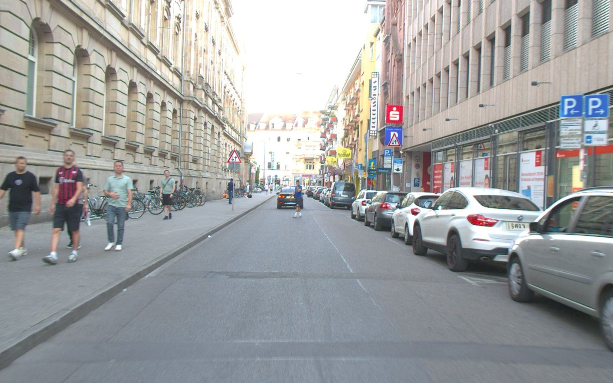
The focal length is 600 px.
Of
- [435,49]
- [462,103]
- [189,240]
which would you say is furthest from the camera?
[435,49]

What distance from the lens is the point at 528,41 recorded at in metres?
20.3

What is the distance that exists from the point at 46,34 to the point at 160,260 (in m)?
10.0

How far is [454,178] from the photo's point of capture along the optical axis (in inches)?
1147

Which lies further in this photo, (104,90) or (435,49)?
(435,49)

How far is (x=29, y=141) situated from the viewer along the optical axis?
1686cm

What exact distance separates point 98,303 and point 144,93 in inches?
927

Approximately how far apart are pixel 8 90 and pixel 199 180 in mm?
27059

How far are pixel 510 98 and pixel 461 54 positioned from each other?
23.5ft

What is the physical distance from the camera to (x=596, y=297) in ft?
21.3

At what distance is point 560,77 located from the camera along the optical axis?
58.9 ft

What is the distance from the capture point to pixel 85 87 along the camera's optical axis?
2157 centimetres

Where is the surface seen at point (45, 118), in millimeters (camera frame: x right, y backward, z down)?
(-7934, -18183, -2113)

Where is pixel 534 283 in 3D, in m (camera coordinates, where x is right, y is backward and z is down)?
(3.11, -8.19, 1.20)

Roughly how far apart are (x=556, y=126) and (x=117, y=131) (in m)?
18.7

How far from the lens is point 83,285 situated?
8.53 metres

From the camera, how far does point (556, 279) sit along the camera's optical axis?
7.41 m

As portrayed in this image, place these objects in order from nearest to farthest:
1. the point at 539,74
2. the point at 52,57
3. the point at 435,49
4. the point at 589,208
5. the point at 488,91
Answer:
the point at 589,208 → the point at 52,57 → the point at 539,74 → the point at 488,91 → the point at 435,49

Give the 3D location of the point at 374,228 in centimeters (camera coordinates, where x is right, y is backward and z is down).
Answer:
(279, -2449, 142)

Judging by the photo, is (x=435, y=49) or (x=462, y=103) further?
(x=435, y=49)

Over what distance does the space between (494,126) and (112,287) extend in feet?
61.7

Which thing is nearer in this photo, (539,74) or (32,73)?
(32,73)

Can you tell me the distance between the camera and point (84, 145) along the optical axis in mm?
21336
